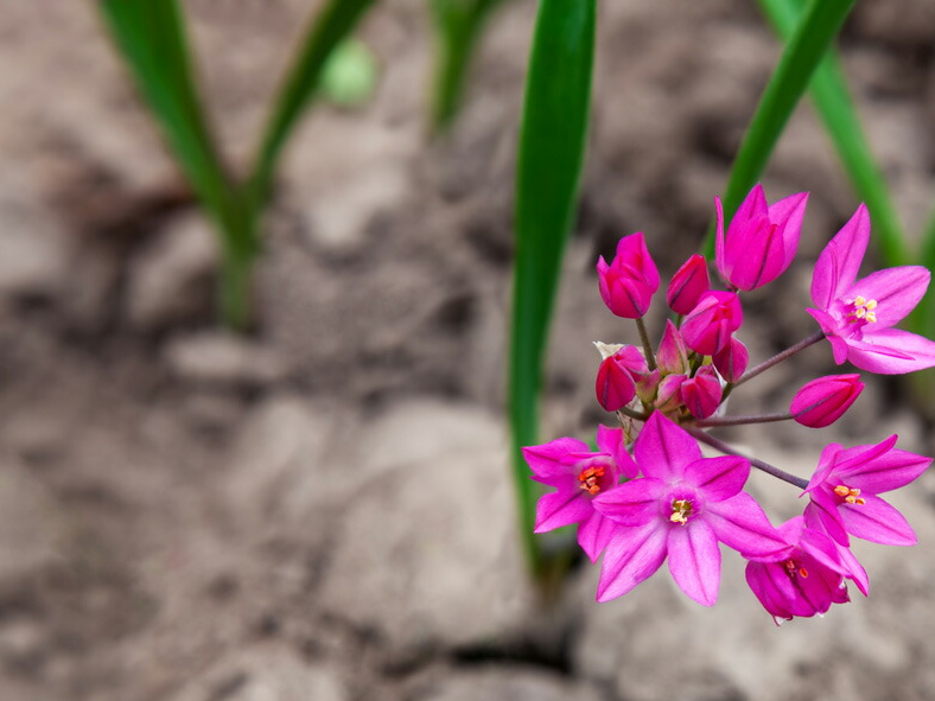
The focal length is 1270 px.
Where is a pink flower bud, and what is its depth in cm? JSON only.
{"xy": [759, 239], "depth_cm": 13.2}
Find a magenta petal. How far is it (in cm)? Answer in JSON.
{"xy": [840, 260], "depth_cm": 13.5}
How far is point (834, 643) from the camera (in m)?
0.195
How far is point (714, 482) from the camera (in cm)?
12.7
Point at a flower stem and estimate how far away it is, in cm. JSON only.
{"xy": [751, 459], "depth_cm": 14.0}
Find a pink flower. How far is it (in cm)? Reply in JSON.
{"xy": [679, 517], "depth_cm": 12.8}
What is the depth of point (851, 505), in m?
0.133
